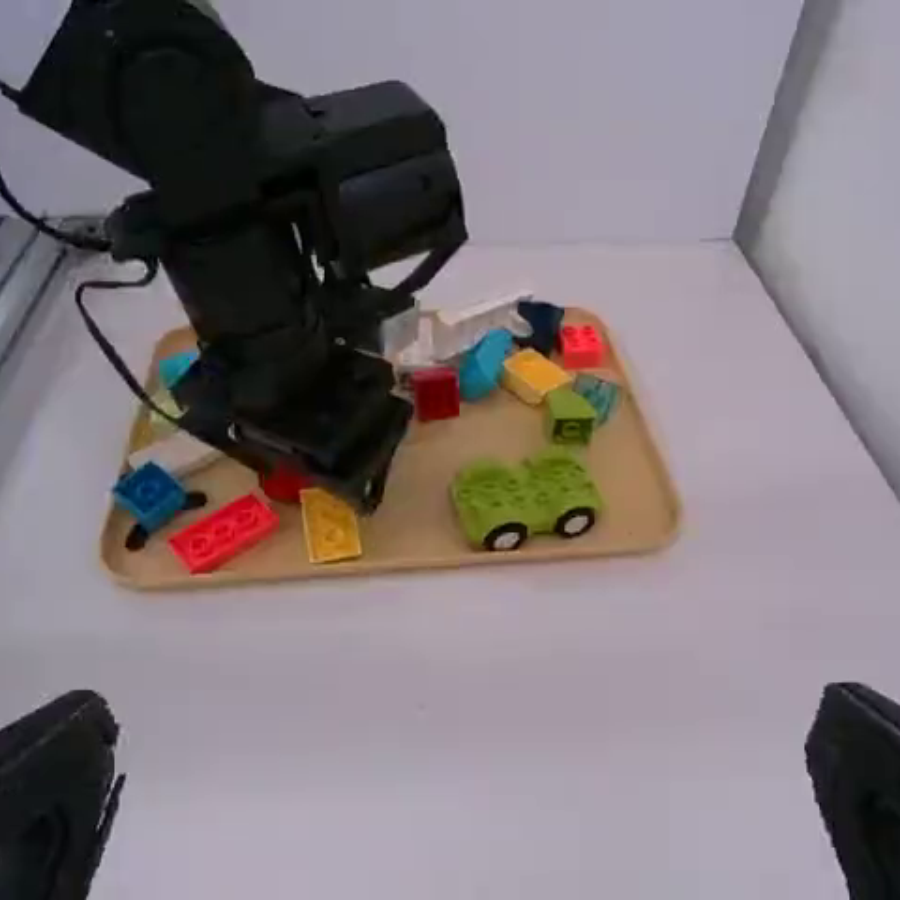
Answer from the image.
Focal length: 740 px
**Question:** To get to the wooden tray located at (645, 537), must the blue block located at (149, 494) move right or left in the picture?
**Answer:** right

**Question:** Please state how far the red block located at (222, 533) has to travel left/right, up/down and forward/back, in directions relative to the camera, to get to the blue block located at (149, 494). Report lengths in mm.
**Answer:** left 49 mm, up 25 mm and forward 4 mm

